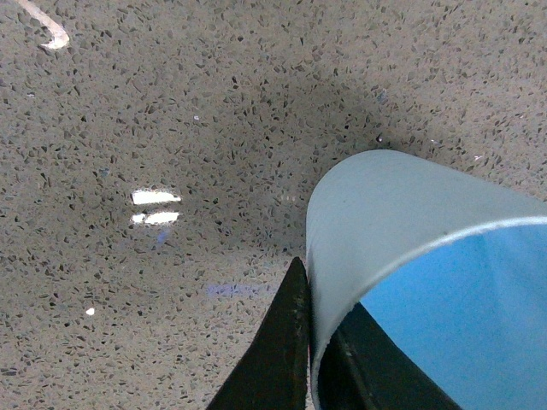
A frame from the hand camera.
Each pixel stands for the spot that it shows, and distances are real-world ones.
- Euclidean distance the spot at x=199, y=88 to the spot at x=407, y=225: 101 mm
- viewer distance to the spot at x=224, y=159: 144 mm
- sensor-to-spot at x=214, y=265 distance: 155 mm
- the spot at x=199, y=88 distance from viewpoint: 136 mm
- which farther the spot at x=214, y=77 or the spot at x=407, y=225: the spot at x=214, y=77
- spatial distance the spot at x=224, y=159 to the spot at x=214, y=265: 48 mm
- distance from the spot at x=214, y=77 to the spot at x=266, y=391: 117 mm
